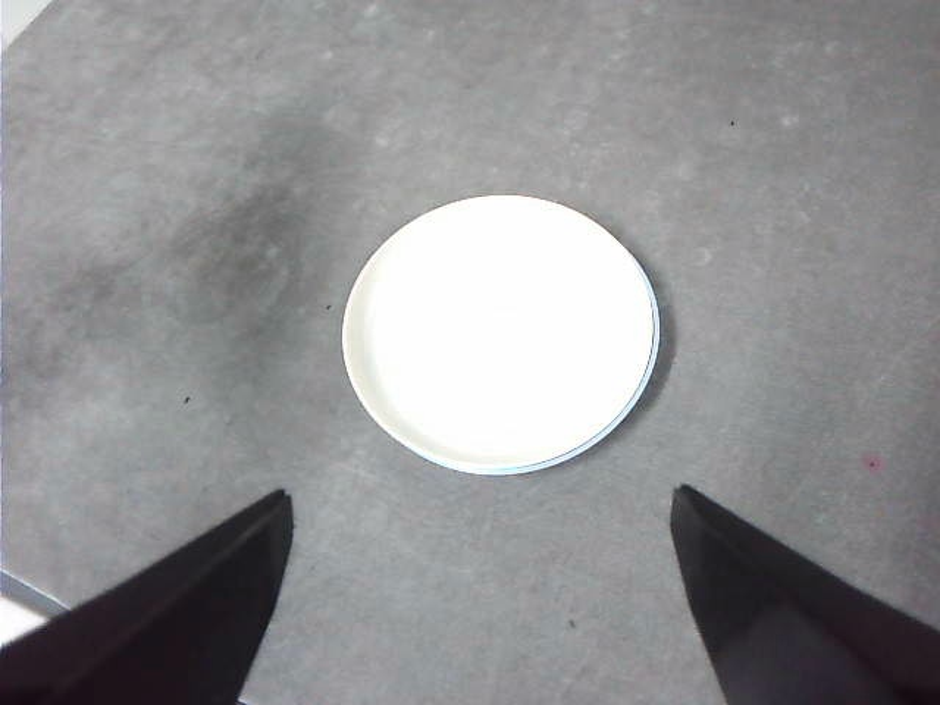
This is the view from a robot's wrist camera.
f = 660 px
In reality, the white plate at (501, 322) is 20.0 cm wide.
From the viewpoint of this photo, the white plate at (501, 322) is 46.6 cm away.
